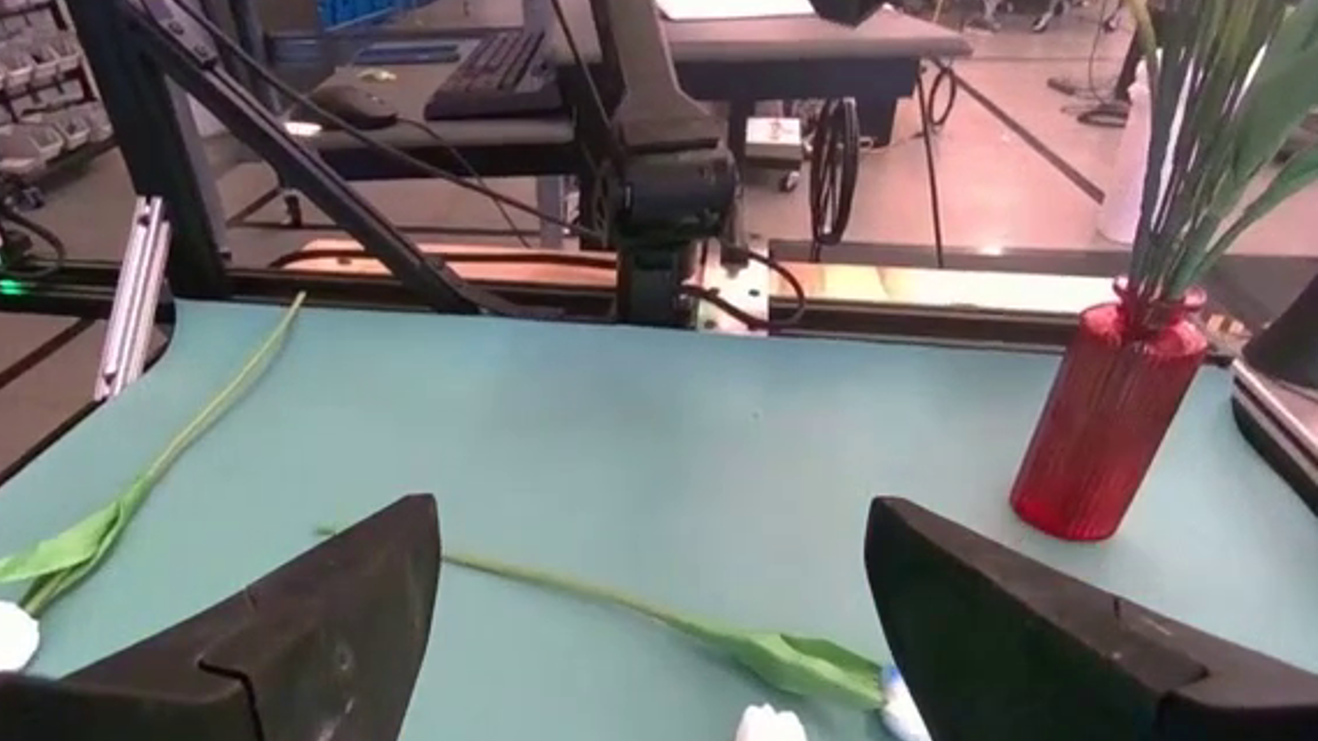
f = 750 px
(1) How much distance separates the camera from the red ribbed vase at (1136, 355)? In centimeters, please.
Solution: About 32.5 cm from the camera.
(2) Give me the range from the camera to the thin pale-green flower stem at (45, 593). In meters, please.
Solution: It's about 0.362 m away.
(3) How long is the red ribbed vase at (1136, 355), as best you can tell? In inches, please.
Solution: Estimated 4.9 in.
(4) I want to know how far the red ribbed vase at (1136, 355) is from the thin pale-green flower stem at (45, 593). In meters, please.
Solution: About 0.517 m.
